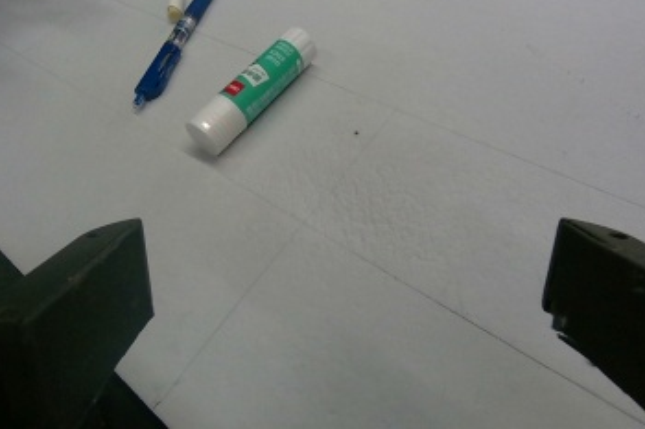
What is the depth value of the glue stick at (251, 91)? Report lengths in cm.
23.4
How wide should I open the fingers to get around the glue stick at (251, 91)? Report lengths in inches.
1.0
